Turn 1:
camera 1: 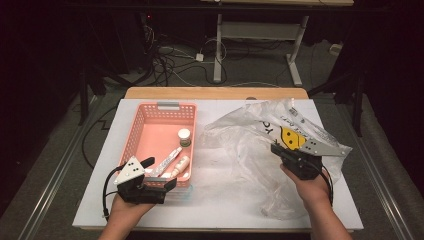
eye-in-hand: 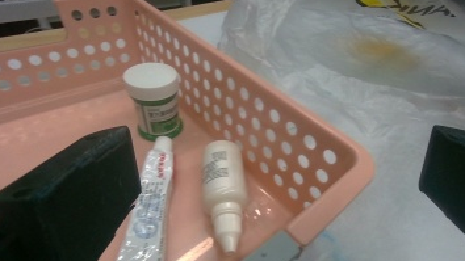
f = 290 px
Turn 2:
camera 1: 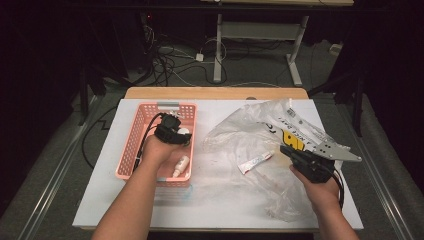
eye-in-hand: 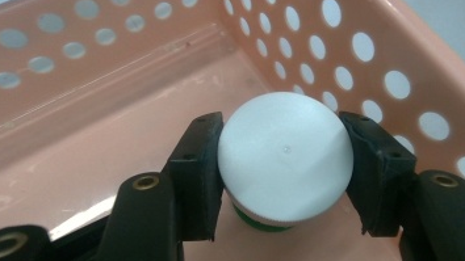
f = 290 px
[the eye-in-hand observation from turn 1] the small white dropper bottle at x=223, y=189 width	2.9 cm
